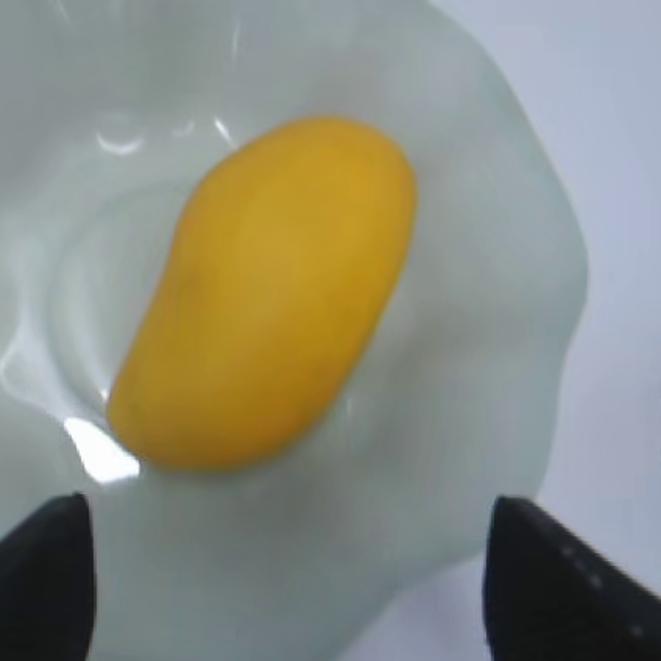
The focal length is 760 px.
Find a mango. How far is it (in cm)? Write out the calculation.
Location: (290, 245)
Opposite edges: (200, 470), (340, 118)
Span in the image = √((340 − 200)² + (470 − 118)²) = 379 px
Physical span ≈ 10.5 cm
Distance from the camera = focal length × physical span ÷ span in the image = 760 × 10.5 ÷ 379 = 21.1 cm
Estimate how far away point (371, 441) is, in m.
0.22
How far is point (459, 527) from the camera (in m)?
0.20
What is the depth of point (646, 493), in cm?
25.1
